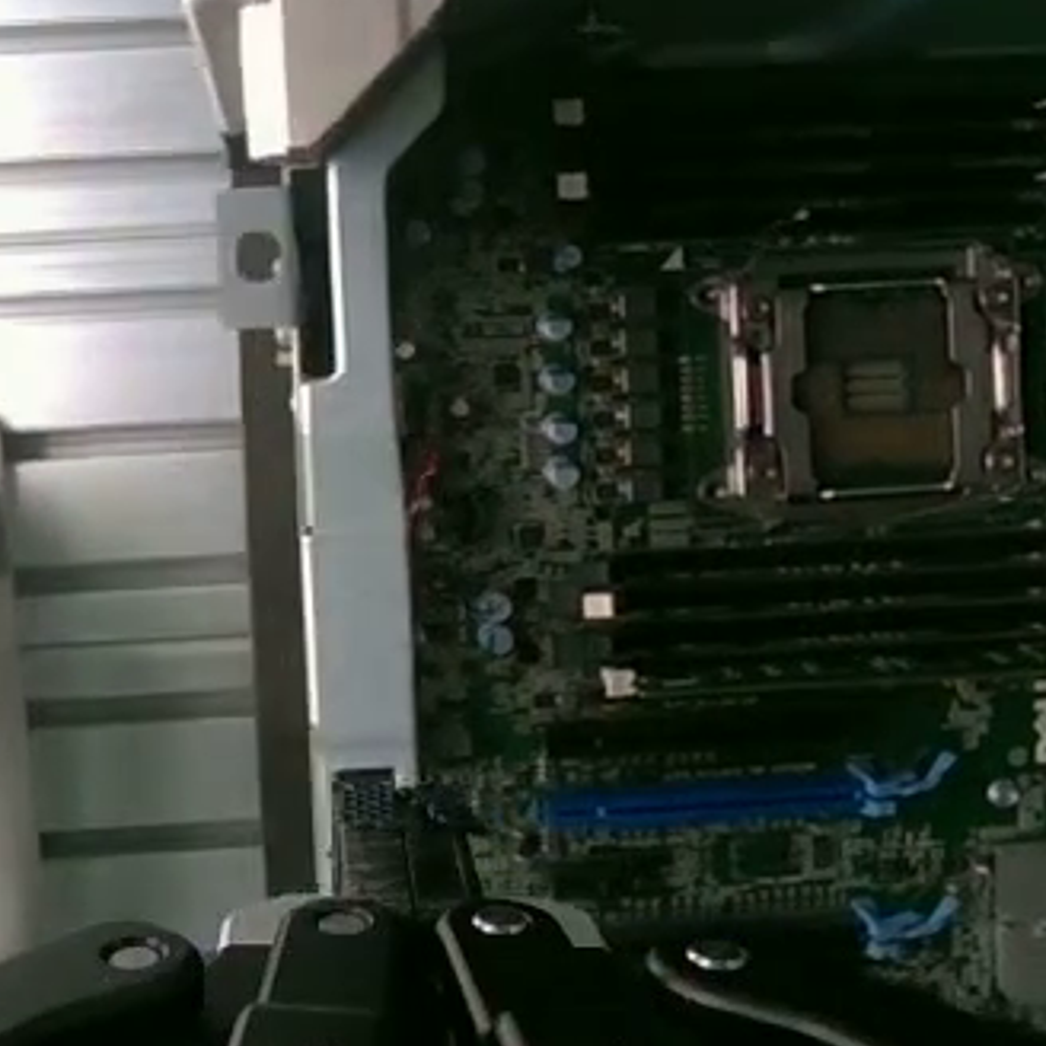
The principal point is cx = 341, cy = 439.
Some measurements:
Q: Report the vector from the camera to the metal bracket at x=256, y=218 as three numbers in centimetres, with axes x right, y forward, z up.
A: (-1.5, 21.8, 3.8)
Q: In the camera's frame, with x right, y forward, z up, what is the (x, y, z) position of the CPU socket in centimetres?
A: (15.1, 35.6, 2.2)
